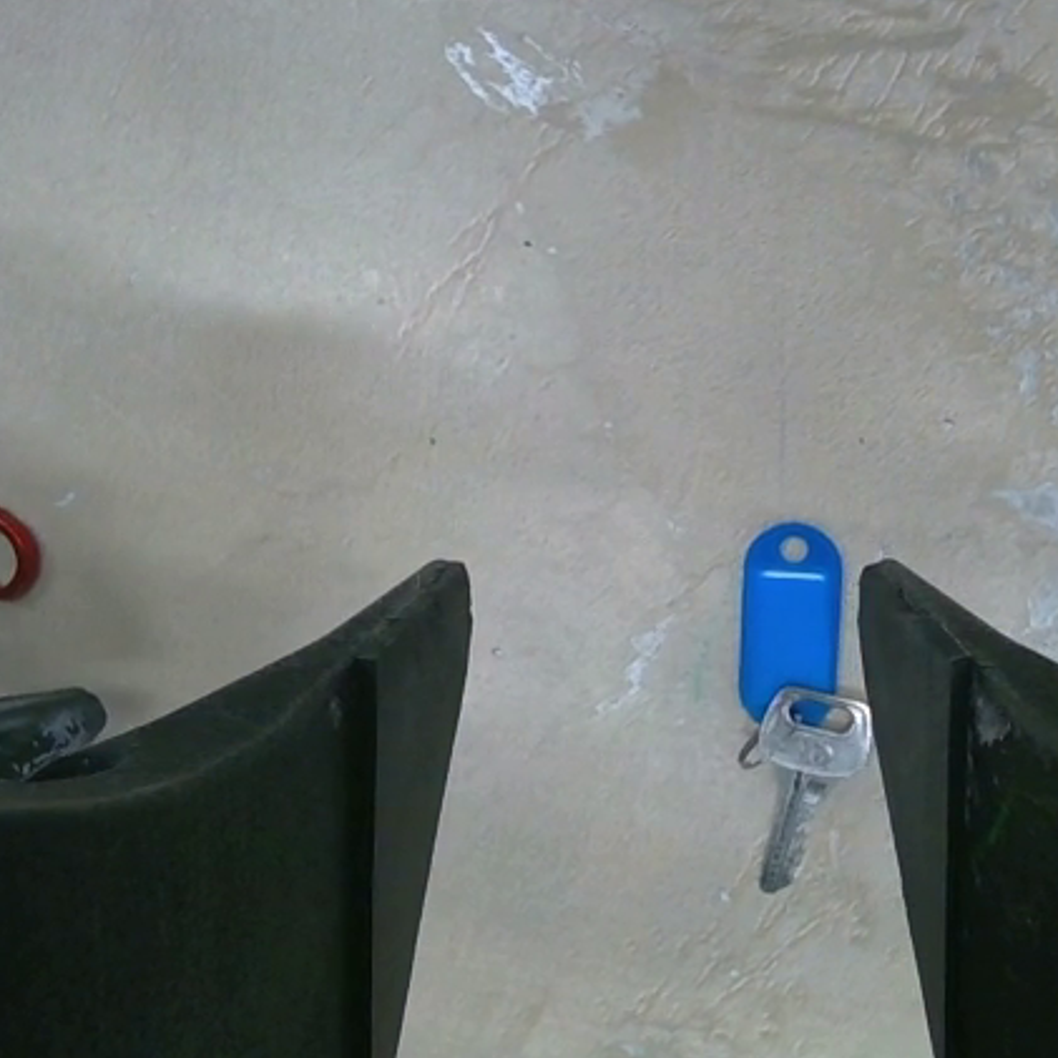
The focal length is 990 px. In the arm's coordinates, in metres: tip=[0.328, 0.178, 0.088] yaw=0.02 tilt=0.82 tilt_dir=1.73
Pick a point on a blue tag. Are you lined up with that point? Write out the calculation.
Blue tag: pixel (790, 566)
Where the gripper would land if lowered vertically: (717, 518)
Gap right in the picture ~ 0.016 m
Gap up in the picture ~ -0.010 m
Picture right, in the arm's axes = (cos(yaw), sin(yaw)) = (cos(0.02), sin(0.02)) = (1.000, 0.020)
Picture up, in the arm's axes = (-sin(yaw), cos(yaw)) = (-0.020, 1.000)
Move = gap right * picture right + gap up * picture up = 0.016 * (1.000, 0.020) + (-0.010) * (-0.020, 1.000) = (0.016, -0.010) m
Goal = tip + move = (0.328, 0.178) + (0.016, -0.010) = (0.344, 0.168) m
Distance to move = sqrt(0.016**2 + (-0.010)**2) = 0.019 m
Lined up (within 0.02 m)? 0.019 < 0.02, so yes
